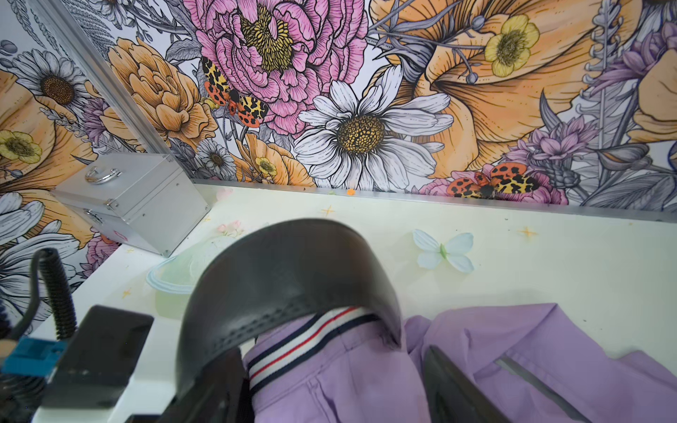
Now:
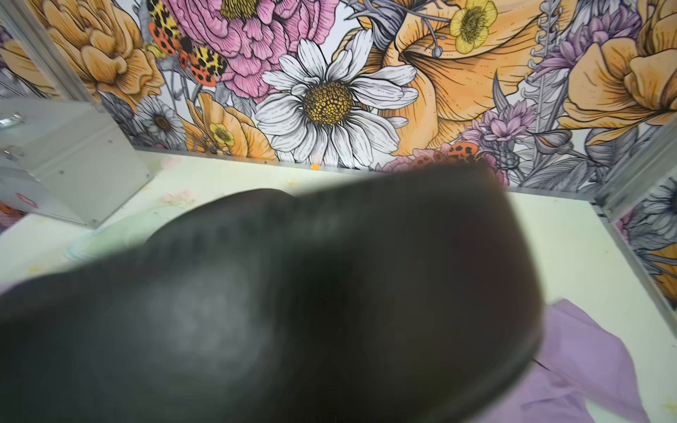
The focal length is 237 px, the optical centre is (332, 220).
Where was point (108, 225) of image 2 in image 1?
[177, 254]
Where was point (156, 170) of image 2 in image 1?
[212, 202]
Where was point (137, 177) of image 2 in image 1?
[198, 211]
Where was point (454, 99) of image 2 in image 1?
[494, 121]
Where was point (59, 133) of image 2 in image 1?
[141, 184]
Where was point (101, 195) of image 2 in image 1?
[171, 230]
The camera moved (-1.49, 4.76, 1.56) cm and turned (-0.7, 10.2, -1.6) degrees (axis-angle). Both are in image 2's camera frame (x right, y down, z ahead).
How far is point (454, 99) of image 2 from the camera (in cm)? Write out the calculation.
Same point in image 1: (494, 121)
Lens distortion: small, but non-square pixels can throw off triangulation
Depth ≈ 42.0 cm
